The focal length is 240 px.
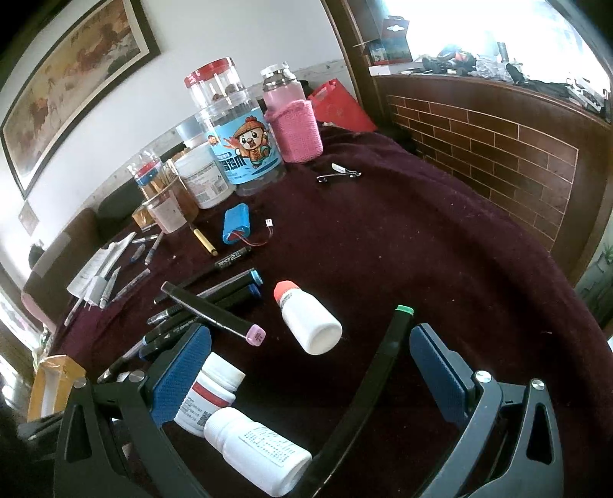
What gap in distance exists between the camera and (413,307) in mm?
147

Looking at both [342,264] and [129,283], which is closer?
[342,264]

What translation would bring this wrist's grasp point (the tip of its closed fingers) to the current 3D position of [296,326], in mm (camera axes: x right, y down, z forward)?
(-8, 5, 11)

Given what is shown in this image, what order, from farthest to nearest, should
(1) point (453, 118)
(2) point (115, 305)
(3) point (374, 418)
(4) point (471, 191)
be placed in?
(1) point (453, 118) → (2) point (115, 305) → (4) point (471, 191) → (3) point (374, 418)

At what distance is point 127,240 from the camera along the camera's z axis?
0.473m

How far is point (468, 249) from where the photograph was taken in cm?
15.6

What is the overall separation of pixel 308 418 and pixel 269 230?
0.668 feet

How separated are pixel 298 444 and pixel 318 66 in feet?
5.903

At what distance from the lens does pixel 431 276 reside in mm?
157

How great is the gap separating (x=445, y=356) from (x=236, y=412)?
110mm

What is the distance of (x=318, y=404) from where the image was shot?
12.2 cm

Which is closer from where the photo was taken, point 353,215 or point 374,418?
point 374,418

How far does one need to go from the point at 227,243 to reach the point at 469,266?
0.829 feet

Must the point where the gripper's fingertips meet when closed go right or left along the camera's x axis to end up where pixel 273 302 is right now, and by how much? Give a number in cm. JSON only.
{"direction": "left", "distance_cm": 2.9}

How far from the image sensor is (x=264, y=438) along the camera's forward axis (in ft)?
0.303

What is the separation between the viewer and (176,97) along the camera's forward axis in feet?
3.615

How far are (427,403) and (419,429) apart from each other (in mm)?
16

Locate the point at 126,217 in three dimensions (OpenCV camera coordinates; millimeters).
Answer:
(-1233, -284, 1233)

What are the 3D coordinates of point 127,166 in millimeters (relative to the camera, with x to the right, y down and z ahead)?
(-1310, -677, 1238)

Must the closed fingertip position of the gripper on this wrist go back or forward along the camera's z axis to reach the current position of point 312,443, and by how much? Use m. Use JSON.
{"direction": "back", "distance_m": 0.025}

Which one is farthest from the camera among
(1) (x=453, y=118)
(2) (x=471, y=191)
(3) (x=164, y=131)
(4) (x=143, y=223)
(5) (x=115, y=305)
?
(3) (x=164, y=131)

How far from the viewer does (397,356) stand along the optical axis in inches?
4.59

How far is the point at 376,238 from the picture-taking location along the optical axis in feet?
0.668

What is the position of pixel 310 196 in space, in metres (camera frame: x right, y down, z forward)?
(0.003, -0.080, 0.291)

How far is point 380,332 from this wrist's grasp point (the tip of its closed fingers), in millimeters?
49

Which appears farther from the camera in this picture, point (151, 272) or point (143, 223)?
point (143, 223)

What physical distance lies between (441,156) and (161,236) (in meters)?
0.979
